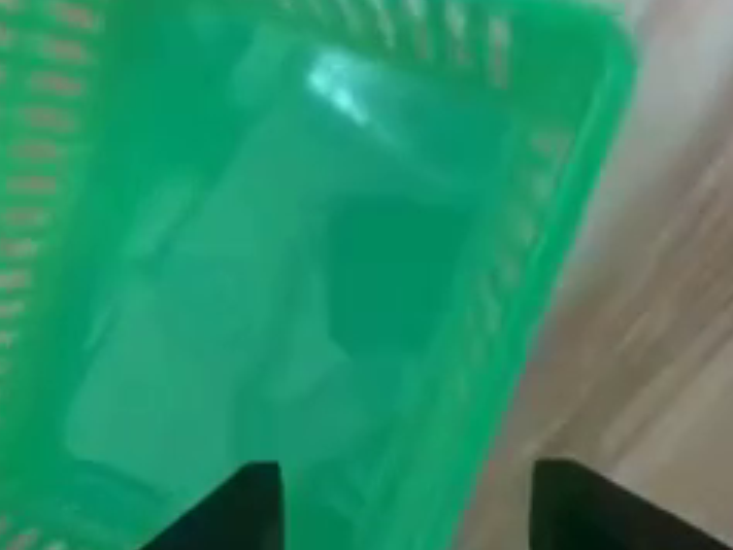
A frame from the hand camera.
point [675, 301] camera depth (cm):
20.7
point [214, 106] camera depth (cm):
21.4
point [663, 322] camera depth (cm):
20.8
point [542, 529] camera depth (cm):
9.9
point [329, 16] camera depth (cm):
19.2
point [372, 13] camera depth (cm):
18.0
